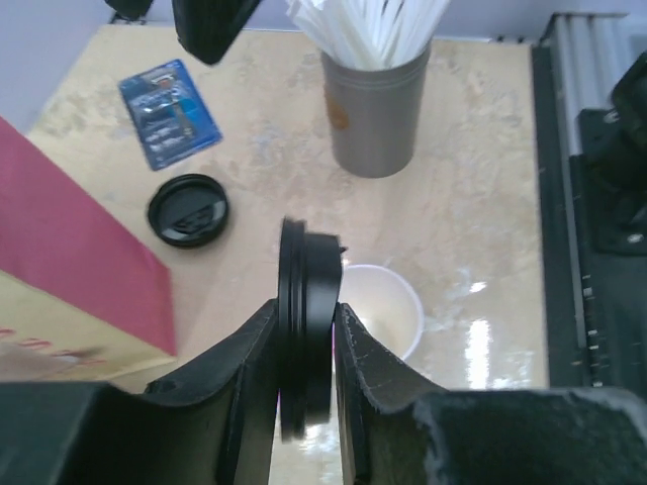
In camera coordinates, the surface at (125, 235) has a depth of 361mm.
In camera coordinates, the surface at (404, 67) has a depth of 352mm.
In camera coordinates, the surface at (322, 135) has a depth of 520mm.
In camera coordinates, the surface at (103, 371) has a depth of 374mm.
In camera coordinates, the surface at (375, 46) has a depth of 361mm.
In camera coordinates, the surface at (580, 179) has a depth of 449mm.
